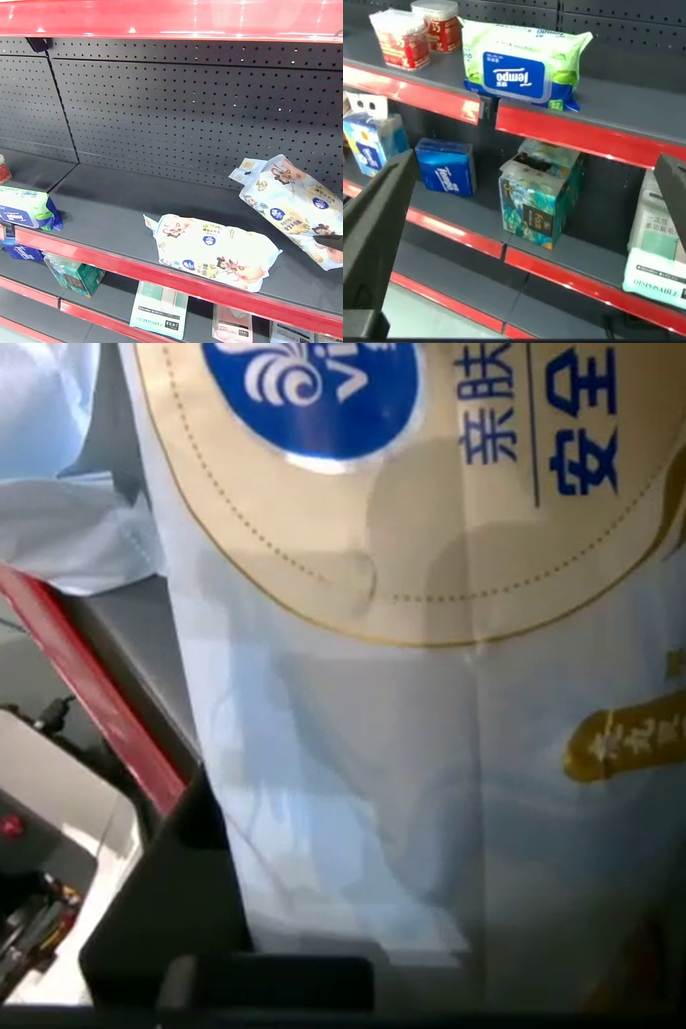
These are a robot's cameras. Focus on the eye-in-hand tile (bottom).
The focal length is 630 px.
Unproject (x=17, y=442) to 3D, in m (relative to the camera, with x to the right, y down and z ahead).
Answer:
(-0.075, -0.056, 0.153)

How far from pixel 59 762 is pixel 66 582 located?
69.9 cm

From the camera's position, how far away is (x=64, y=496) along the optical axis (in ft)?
0.55

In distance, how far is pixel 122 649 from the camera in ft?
0.82

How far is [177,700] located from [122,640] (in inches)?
1.21

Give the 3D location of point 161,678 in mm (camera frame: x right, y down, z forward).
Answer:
(-71, -2, 250)

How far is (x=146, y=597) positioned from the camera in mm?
254

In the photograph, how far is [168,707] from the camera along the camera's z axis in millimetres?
249

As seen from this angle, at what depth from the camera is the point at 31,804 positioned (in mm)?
849

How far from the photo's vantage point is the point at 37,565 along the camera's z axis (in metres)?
0.21

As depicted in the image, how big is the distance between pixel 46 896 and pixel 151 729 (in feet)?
2.34

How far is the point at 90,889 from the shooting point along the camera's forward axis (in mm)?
842

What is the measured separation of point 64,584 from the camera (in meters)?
0.24

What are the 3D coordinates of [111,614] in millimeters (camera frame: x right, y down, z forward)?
(-90, -27, 252)

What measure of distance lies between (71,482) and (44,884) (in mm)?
818

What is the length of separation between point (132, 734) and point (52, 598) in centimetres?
6.0

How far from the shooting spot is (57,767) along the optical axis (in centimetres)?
86.2
